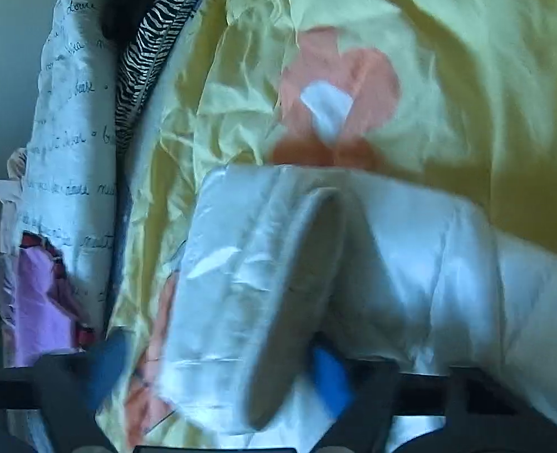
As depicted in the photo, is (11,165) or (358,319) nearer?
(358,319)

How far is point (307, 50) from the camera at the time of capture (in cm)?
19.7

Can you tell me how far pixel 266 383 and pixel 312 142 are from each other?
0.399 feet

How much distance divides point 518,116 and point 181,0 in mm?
424

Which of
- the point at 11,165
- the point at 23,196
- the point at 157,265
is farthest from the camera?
the point at 11,165

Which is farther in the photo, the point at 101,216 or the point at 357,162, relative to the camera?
the point at 101,216

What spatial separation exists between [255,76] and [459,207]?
18.4 cm

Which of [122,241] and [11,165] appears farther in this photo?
[11,165]

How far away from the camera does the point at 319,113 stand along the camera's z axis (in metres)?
0.20

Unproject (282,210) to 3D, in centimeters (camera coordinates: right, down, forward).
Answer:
(0.1, -0.5, 13.5)

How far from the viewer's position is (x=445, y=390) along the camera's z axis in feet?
0.26

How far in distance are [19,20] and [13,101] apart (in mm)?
340

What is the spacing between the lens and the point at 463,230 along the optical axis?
0.376ft

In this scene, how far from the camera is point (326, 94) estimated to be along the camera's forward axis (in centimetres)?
18.9

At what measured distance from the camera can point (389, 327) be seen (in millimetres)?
119

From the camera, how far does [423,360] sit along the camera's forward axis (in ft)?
0.36

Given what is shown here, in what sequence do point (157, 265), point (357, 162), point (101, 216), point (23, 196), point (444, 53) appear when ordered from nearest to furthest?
point (444, 53) → point (357, 162) → point (157, 265) → point (101, 216) → point (23, 196)

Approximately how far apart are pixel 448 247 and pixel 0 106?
175.6cm

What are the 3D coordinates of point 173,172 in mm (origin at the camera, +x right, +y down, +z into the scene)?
(-84, -44, 328)

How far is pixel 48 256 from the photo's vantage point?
531 mm

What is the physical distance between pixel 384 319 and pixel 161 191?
0.26 meters

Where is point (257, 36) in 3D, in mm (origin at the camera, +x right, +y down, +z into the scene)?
(-11, -134, 271)

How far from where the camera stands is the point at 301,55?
0.658ft
